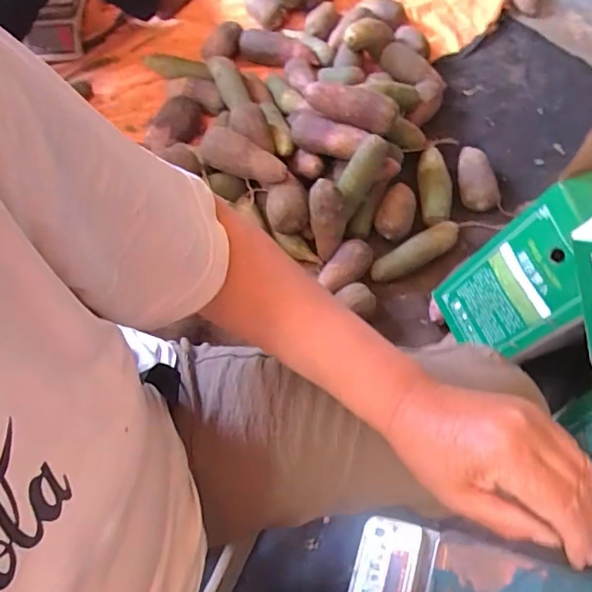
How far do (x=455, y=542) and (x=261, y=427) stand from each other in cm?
39.9

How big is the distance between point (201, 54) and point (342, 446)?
1018 mm

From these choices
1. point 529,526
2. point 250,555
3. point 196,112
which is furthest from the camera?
point 196,112

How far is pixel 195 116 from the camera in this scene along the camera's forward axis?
1116 millimetres

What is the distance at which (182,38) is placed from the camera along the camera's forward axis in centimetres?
118.4

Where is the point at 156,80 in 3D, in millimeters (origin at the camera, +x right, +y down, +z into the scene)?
(-313, -484, 1148)

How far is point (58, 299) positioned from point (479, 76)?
4.066 feet

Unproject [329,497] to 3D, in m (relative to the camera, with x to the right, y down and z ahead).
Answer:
(0.028, 0.166, 0.420)

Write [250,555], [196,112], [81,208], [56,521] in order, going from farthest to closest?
[196,112] → [250,555] → [56,521] → [81,208]

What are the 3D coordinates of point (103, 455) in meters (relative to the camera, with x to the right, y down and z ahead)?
(-0.102, 0.084, 0.271)

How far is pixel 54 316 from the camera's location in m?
0.23

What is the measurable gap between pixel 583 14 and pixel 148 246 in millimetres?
1360

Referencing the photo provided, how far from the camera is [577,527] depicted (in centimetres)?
26.5

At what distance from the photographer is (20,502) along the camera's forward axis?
0.24 m

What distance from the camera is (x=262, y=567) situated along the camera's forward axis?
0.71 meters

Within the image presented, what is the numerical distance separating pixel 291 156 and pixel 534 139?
550 mm

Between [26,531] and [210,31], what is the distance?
1.20 m

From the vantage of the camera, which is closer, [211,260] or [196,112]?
[211,260]

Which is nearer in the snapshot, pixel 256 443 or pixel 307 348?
pixel 307 348

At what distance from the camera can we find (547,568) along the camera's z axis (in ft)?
2.03

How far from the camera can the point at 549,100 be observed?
112.0cm

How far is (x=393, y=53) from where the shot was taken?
113.2 cm

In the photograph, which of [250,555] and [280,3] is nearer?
[250,555]
